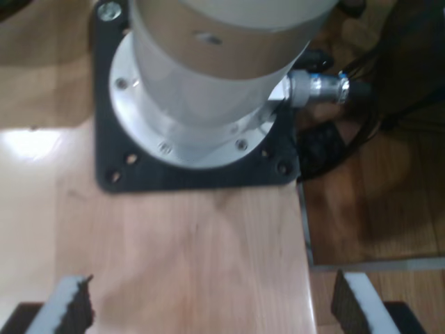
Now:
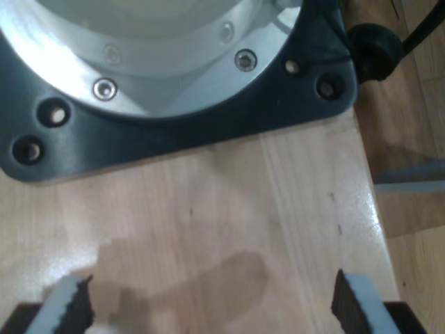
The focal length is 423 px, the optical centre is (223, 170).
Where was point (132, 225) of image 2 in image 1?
[162, 229]
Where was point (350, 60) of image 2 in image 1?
[296, 155]
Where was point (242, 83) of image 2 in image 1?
[238, 158]
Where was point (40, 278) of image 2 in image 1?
[103, 252]
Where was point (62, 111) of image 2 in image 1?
[135, 157]
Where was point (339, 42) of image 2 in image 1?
[292, 145]
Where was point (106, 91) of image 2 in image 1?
[166, 150]
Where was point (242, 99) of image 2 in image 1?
[237, 166]
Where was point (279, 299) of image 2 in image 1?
[241, 287]
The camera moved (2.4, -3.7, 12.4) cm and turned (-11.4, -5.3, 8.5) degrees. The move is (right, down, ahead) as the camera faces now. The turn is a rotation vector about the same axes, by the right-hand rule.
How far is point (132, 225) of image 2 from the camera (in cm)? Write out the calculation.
Match in image 1: (162, 229)
Lens distortion: small
Corrected for the turn = (162, 229) rotated by (11.4, 5.3, -8.5) degrees = (205, 150)
Parallax in y = 150 - 225 = -75 px
Pixels from centre = 150 - 170 = -20 px
Depth = (focal length * move down - pixels from centre * move ahead) / parallax = (423 * (-3.7) - (-20) * 12.4) / (-75) = (-1565.1 - (-248)) / (-75) = -1317.1 / (-75) = 17.6 cm
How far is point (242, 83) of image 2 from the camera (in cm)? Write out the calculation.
Match in image 1: (238, 158)
Lens distortion: small
Corrected for the turn = (238, 158) rotated by (11.4, 5.3, -8.5) degrees = (270, 67)
Parallax in x = 270 - 242 = 28 px
Pixels from centre = 270 - 223 = 47 px
Depth = (focal length * move right - pixels from centre * move ahead) / parallax = (423 * 2.4 - 47 * 12.4) / 28 = (1015.2 - 582.8) / 28 = 432.4 / 28 = 15.4 cm
